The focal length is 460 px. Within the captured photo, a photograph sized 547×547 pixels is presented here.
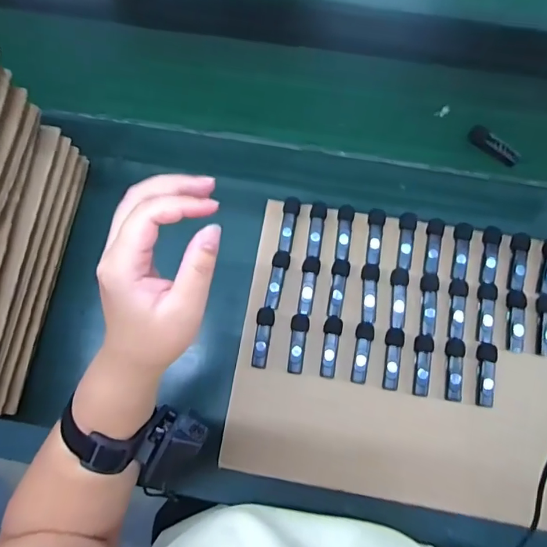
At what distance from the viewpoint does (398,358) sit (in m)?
0.48

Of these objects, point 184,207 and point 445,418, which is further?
point 445,418

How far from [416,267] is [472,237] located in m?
0.07

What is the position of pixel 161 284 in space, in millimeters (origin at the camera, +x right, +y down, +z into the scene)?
(-69, 7, 281)

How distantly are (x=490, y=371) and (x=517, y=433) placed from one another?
6.4 cm

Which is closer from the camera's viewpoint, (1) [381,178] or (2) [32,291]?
(2) [32,291]

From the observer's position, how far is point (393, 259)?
20.11 inches

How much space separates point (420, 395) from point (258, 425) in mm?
173

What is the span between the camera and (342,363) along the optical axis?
483 mm

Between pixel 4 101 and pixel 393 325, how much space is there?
17.21 inches

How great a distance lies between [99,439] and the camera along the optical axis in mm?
327

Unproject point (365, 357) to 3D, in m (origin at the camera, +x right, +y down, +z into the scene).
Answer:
(0.097, 0.089, 0.481)

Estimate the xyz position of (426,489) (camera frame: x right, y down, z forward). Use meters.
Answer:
(0.157, 0.222, 0.470)

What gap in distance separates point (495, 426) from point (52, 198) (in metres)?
0.52

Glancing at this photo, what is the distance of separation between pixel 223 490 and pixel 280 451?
69 mm

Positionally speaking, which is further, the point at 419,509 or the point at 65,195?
the point at 65,195

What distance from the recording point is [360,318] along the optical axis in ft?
1.62

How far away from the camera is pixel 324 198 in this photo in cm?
53.4

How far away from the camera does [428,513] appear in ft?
1.51

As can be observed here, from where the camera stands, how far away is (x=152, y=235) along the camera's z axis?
26.7 centimetres

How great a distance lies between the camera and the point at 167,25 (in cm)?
81.8
